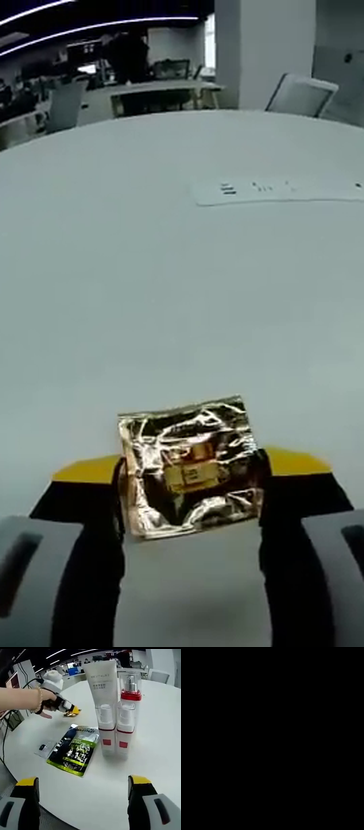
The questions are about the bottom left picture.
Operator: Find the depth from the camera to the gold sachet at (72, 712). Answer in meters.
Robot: 0.349
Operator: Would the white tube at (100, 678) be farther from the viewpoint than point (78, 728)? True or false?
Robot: false
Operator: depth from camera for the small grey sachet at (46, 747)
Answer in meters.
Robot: 0.270
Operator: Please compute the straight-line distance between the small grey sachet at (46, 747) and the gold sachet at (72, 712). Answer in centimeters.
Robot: 17.0
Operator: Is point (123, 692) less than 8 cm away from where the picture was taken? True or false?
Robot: false
